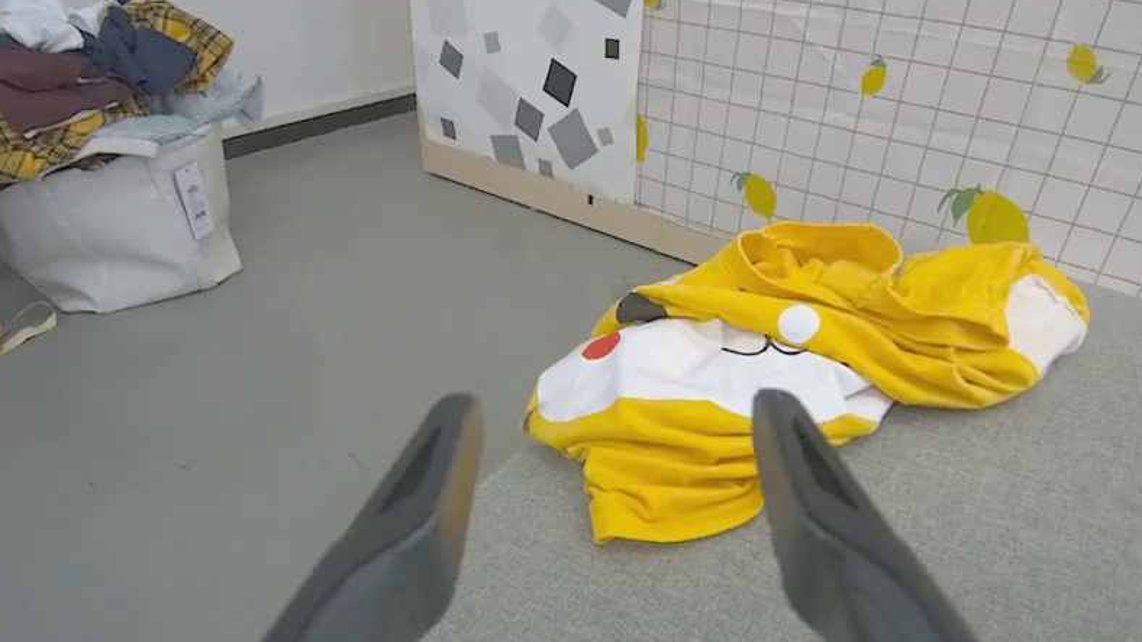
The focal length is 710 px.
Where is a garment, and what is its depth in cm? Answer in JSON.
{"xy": [41, 87], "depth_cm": 89.5}
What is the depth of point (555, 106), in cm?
127.3
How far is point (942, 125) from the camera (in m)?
0.92
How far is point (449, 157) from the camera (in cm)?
150.4
